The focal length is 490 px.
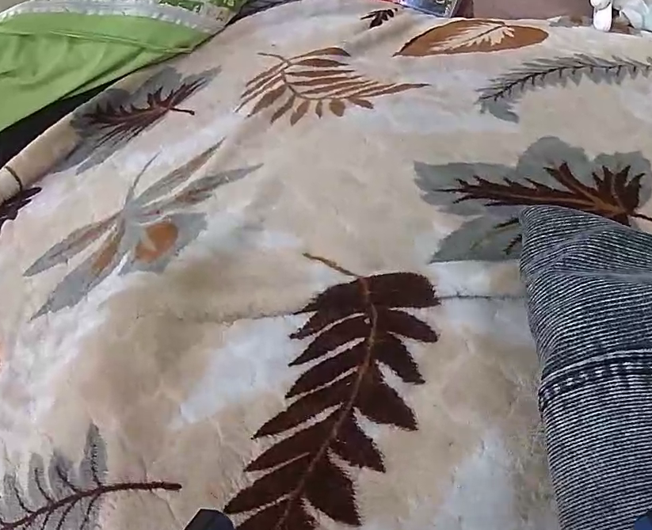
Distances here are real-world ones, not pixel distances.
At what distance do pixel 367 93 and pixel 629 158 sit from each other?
7.73 inches

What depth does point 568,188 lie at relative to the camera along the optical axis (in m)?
0.252

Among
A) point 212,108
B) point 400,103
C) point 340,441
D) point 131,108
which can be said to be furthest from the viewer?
point 131,108

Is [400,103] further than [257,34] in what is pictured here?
No

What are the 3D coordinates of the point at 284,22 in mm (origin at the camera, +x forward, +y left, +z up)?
(485, 57, 266)

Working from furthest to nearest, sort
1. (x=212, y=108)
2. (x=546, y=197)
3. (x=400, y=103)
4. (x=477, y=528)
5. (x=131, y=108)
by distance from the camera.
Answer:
(x=131, y=108) → (x=212, y=108) → (x=400, y=103) → (x=546, y=197) → (x=477, y=528)

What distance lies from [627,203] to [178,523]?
10.79 inches

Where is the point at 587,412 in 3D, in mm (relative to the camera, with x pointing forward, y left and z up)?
(124, -77, -42)

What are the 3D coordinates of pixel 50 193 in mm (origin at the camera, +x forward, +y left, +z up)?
(374, 241, 74)

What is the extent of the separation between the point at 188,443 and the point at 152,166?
0.235 metres

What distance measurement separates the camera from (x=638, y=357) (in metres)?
0.125

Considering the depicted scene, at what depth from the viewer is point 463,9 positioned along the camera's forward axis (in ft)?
1.689

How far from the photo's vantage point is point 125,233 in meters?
0.298

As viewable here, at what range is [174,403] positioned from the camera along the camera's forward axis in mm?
193

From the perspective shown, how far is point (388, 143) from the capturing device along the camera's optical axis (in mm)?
305

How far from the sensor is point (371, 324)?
0.205m

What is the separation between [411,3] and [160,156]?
35.2 cm

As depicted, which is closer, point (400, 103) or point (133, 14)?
point (400, 103)

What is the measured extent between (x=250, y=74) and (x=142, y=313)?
28.6 cm

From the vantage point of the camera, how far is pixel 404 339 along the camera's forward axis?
0.645ft

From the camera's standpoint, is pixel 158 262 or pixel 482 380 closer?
pixel 482 380

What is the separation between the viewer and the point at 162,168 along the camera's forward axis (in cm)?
34.3

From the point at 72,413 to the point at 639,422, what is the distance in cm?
22.9
